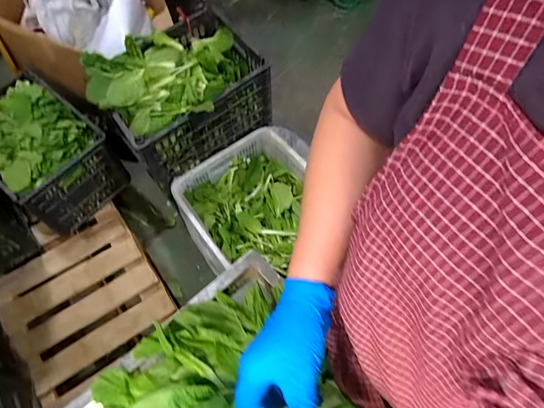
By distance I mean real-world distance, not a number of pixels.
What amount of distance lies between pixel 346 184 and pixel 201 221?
0.850 m

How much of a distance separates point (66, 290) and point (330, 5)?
1799 millimetres

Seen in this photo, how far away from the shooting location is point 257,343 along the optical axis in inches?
13.78

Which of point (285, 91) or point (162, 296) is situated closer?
point (162, 296)

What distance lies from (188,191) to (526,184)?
110.2 centimetres

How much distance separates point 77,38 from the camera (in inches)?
55.93

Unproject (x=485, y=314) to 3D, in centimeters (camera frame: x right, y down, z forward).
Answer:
(11.1, 5.9, 19.4)

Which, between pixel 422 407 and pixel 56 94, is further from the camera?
pixel 56 94

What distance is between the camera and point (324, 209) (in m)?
0.401

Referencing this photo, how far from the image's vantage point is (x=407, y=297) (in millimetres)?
249

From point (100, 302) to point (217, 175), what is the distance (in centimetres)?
58.6

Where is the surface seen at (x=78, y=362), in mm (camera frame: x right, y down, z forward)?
(-612, 500, 1084)

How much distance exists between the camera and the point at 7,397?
3.029 feet

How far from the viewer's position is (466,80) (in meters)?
0.195

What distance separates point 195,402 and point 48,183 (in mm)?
939

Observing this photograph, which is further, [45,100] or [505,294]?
[45,100]

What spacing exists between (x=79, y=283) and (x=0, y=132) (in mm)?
548

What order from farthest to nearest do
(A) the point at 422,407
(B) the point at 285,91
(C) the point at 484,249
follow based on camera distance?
(B) the point at 285,91 > (A) the point at 422,407 > (C) the point at 484,249

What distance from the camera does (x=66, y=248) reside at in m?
1.249

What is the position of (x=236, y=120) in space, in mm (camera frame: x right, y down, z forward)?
(-117, -264, 1191)

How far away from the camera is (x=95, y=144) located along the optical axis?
3.834ft

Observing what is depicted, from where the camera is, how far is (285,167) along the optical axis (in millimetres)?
1274

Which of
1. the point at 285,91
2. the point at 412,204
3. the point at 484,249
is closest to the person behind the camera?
the point at 484,249
